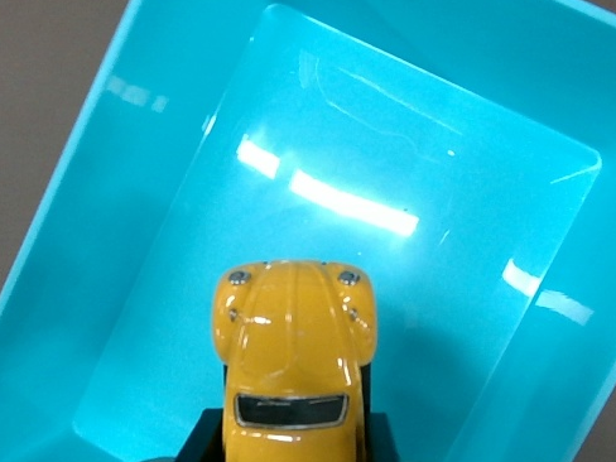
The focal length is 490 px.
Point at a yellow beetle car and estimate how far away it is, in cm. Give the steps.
Pixel: (294, 335)
Opposite edges: (224, 414), (364, 414)
Apparent span = 364 - 224 = 140 px
Physical span ≈ 3.8 cm
Distance from the camera = focal length × physical span / apparent span = 490 × 3.8 / 140 = 13.3 cm
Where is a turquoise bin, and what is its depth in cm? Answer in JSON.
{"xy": [455, 129], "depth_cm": 28.9}
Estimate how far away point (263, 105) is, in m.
0.301
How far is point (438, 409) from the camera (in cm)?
29.3
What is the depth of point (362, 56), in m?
0.294
